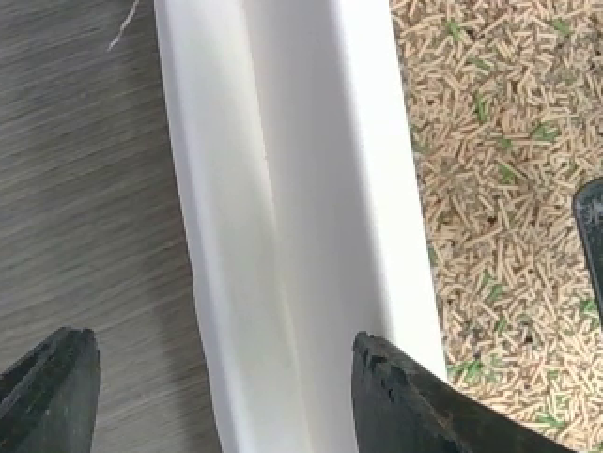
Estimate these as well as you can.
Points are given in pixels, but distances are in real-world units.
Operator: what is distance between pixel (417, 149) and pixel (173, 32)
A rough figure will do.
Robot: About 0.14 m
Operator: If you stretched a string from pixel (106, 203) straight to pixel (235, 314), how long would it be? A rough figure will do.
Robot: About 0.13 m
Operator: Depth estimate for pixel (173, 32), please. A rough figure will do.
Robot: About 0.19 m
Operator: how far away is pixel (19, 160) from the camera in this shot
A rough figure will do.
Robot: About 0.29 m
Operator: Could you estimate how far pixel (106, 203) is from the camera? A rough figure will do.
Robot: About 0.30 m
